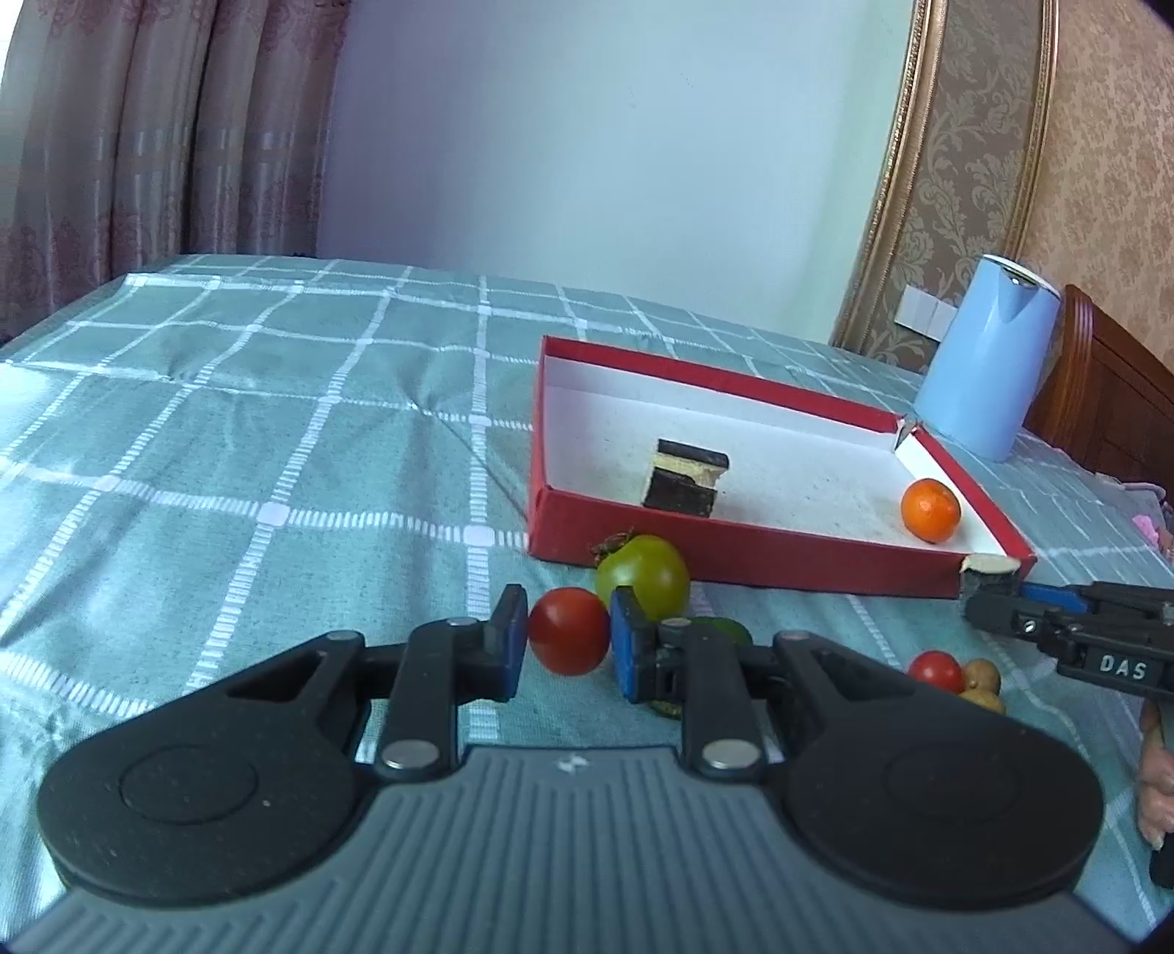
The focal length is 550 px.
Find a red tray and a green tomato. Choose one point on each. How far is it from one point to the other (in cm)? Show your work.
Red tray: pixel (734, 554), depth ≈ 21.6 cm
Green tomato: pixel (646, 574), depth ≈ 18.3 cm
Offset across the image ≈ 4.1 cm
Depth offset = 21.6 − 18.3 = 3.3 cm
Straight-line distance = √(offset across the image² + depth offset²) = √(4.1² + 3.3²) = 5.3 cm
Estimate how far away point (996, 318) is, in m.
0.467
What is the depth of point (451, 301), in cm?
48.0
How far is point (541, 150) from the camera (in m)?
1.020
